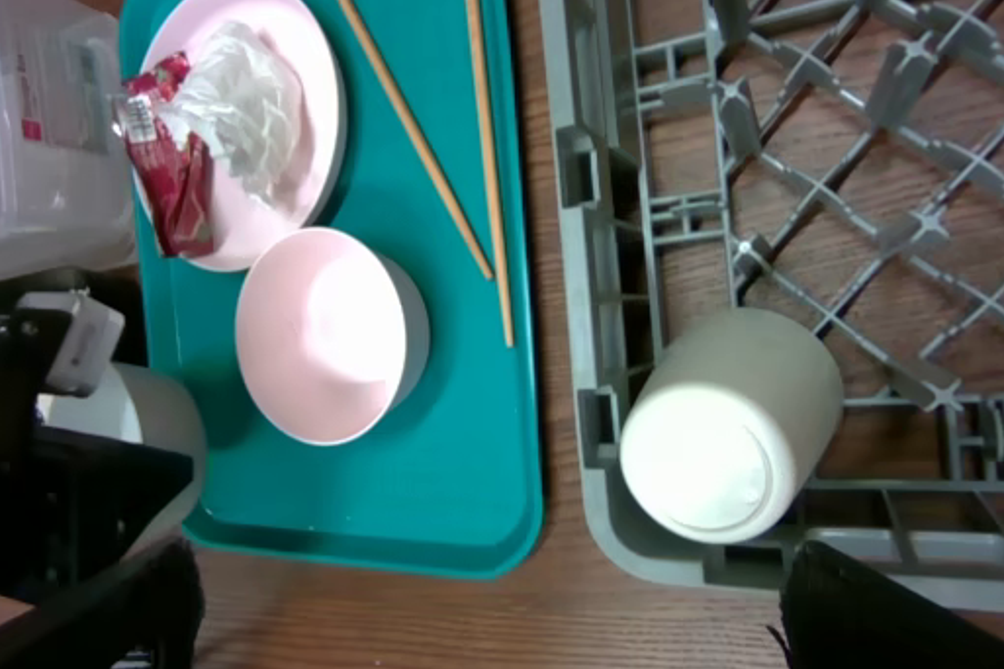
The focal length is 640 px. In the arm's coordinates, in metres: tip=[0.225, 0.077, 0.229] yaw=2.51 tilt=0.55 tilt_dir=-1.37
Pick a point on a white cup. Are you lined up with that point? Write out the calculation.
White cup: at (736, 413)
Spot straight below the gripper: (649, 426)
Error right in the picture: about 0.027 m
Error up in the picture: about 0.006 m
Picture right, in the arm's axes = (cos(yaw), sin(yaw)) = (cos(2.51), sin(2.51)) = (-0.807, 0.590)
Picture up, in the arm's axes = (-sin(yaw), cos(yaw)) = (-0.590, -0.807)
Move = error right * picture right + error up * picture up = 0.027 * (-0.807, 0.590) + 0.006 * (-0.590, -0.807) = (-0.025, 0.011) m
Goal = tip + move = (0.225, 0.077) + (-0.025, 0.011) = (0.200, 0.088) m
Distance to move = sqrt((-0.025)^2 + 0.011^2) = 0.027 m
Lined up (within 0.02 m)? 0.027 >= 0.02, so no
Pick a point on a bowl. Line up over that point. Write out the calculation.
Bowl: at (331, 325)
Spot straight below the gripper: (649, 426)
Error right in the picture: about -0.215 m
Error up in the picture: about 0.024 m
Picture right, in the arm's axes = (cos(yaw), sin(yaw)) = (cos(2.51), sin(2.51)) = (-0.807, 0.590)
Picture up, in the arm's axes = (-sin(yaw), cos(yaw)) = (-0.590, -0.807)
Move = error right * picture right + error up * picture up = -0.215 * (-0.807, 0.590) + 0.024 * (-0.590, -0.807) = (0.159, -0.146) m
Goal = tip + move = (0.225, 0.077) + (0.159, -0.146) = (0.384, -0.069) m
Distance to move = sqrt(0.159^2 + (-0.146)^2) = 0.216 m
Already lined up (within 0.02 m)? 0.216 >= 0.02, so no
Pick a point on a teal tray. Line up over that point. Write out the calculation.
Teal tray: at (413, 499)
Spot straight below the gripper: (649, 426)
Error right in the picture: about -0.161 m
Error up in the picture: about -0.080 m
Picture right, in the arm's axes = (cos(yaw), sin(yaw)) = (cos(2.51), sin(2.51)) = (-0.807, 0.590)
Picture up, in the arm's axes = (-sin(yaw), cos(yaw)) = (-0.590, -0.807)
Move = error right * picture right + error up * picture up = -0.161 * (-0.807, 0.590) + (-0.080) * (-0.590, -0.807) = (0.177, -0.030) m
Goal = tip + move = (0.225, 0.077) + (0.177, -0.030) = (0.402, 0.047) m
Distance to move = sqrt(0.177^2 + (-0.030)^2) = 0.180 m
Already lined up (within 0.02 m)? 0.180 >= 0.02, so no
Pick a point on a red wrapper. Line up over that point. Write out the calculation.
Red wrapper: at (175, 171)
Spot straight below the gripper: (649, 426)
Error right in the picture: about -0.332 m
Error up in the picture: about 0.125 m
Picture right, in the arm's axes = (cos(yaw), sin(yaw)) = (cos(2.51), sin(2.51)) = (-0.807, 0.590)
Picture up, in the arm's axes = (-sin(yaw), cos(yaw)) = (-0.590, -0.807)
Move = error right * picture right + error up * picture up = -0.332 * (-0.807, 0.590) + 0.125 * (-0.590, -0.807) = (0.194, -0.297) m
Goal = tip + move = (0.225, 0.077) + (0.194, -0.297) = (0.419, -0.220) m
Distance to move = sqrt(0.194^2 + (-0.297)^2) = 0.355 m
Already lined up (within 0.02 m)? 0.355 >= 0.02, so no
